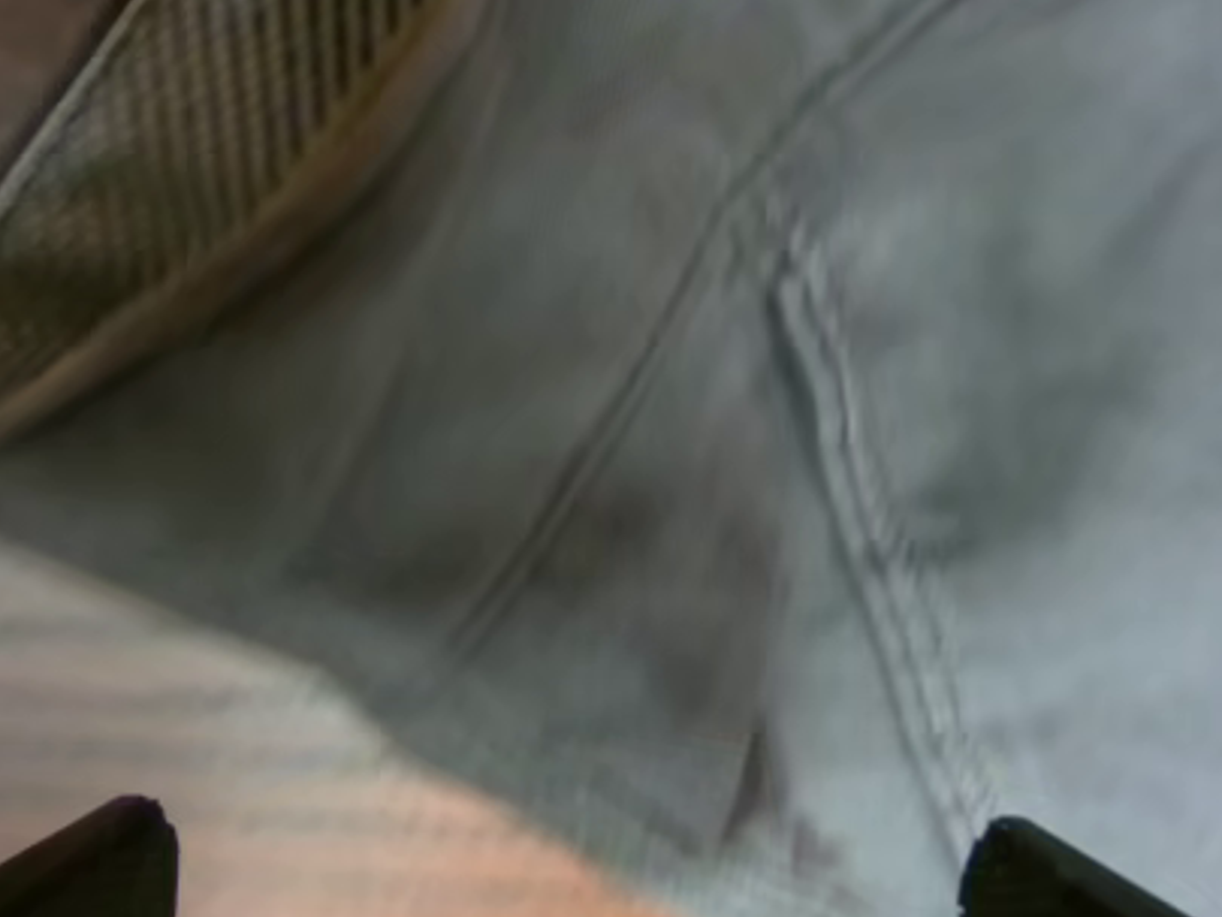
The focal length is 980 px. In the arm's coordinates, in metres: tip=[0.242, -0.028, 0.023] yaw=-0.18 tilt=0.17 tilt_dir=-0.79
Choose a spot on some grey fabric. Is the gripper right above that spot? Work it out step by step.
Grey fabric: pixel (858, 456)
Spot straight below the gripper: (535, 651)
Gap right in the image ≈ 0.037 m
Gap up in the image ≈ 0.024 m
Image right, in the arm's axes = (cos(yaw), sin(yaw)) = (cos(-0.18), sin(-0.18)) = (0.984, -0.179)
Image up, in the arm's axes = (-sin(yaw), cos(yaw)) = (0.179, 0.984)
Move = gap right × image right + gap up × image up = 0.037 × (0.984, -0.179) + 0.024 × (0.179, 0.984) = (0.041, 0.017) m
Target = tip + move = (0.242, -0.028) + (0.041, 0.017) = (0.283, -0.011) m
Length of the move = √(0.041² + 0.017²) = 0.044 m
Lined up (within 0.02 m)? 0.044 ≥ 0.02, so no
